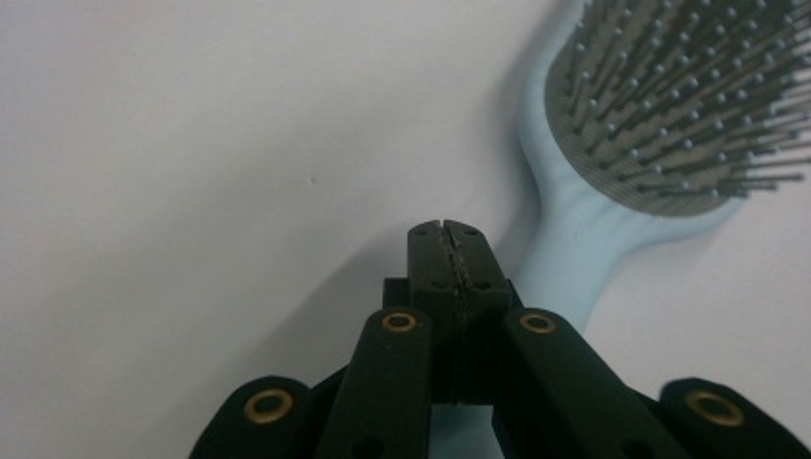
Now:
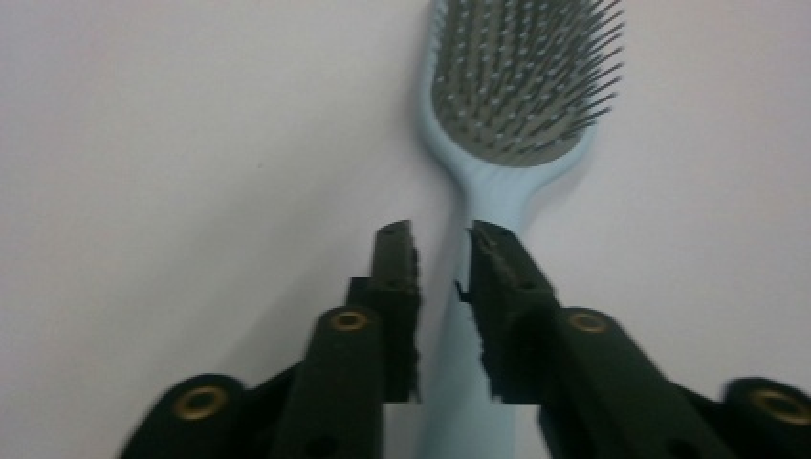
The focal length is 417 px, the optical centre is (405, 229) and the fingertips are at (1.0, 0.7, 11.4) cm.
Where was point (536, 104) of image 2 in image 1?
[703, 128]
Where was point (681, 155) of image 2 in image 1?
out of view
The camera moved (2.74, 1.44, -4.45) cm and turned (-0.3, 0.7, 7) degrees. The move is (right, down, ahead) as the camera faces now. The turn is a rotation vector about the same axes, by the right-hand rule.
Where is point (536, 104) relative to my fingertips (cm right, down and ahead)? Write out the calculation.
Match in image 1: (703, 128)
Lens distortion: small
Corrected for the turn = (703, 128) rotated by (0.3, -0.7, -7) degrees = (681, 92)
Disparity in x = 681 - 536 = 145 px
Pixels from centre = 681 - 405 = 276 px
Depth = (focal length * move right - pixels from centre * move ahead) / disparity = (417 * 2.74 - 276 * (-4.45)) / 145 = (1142.58 - (-1228.2)) / 145 = 2370.78 / 145 = 16.4 cm
Right of the camera = (x - centre x) * depth / focal length = (536 - 405) * 16.4 / 417 = 5.2 cm
Down from the camera = (y - centre y) * depth / focal length = (104 - 229) * 16.4 / 417 = -4.9 cm
Offset = (right, down, depth) - fingertips = (5.2, -4.9, 16.4) - (1.0, 0.7, 11.4) = (4.2, -5.6, 5.0) cm
Between the fingers? no
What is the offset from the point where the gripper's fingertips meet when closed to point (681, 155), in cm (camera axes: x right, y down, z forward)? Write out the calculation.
Match in image 1: out of view, so can't triangulate
Estimated depth ~ 17.8 cm
Right of the camera = (x - centre x) * depth / focal length = (681 - 405) * 17.8 / 417 = 11.8 cm
Down from the camera = (y - centre y) * depth / focal length = (155 - 229) * 17.8 / 417 = -3.2 cm
Offset = (right, down, depth) - fingertips = (11.8, -3.2, 17.8) - (1.0, 0.7, 11.4) = (10.8, -3.9, 6.4) cm
Between the fingers? no
